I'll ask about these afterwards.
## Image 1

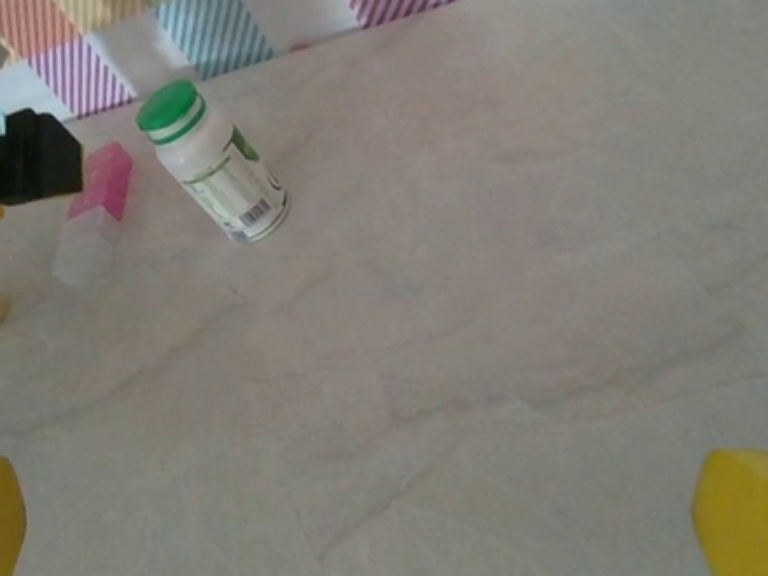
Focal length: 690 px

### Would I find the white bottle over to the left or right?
Left

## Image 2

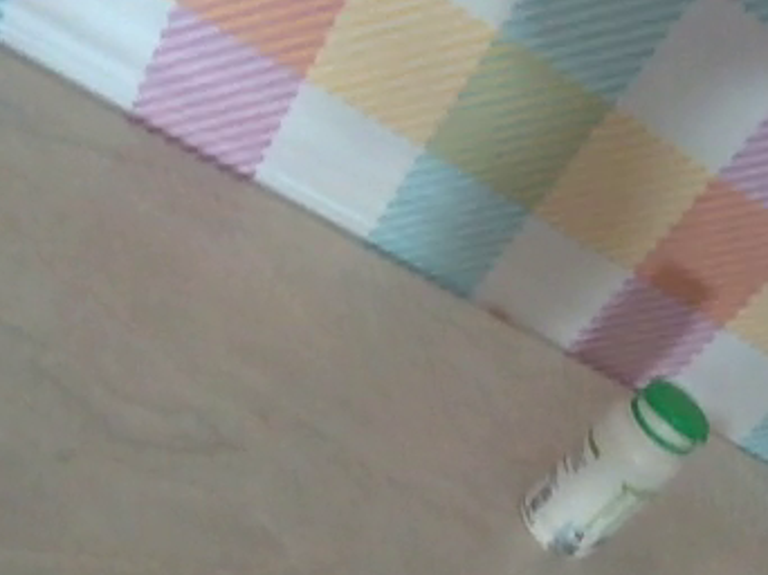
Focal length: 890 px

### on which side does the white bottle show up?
Right

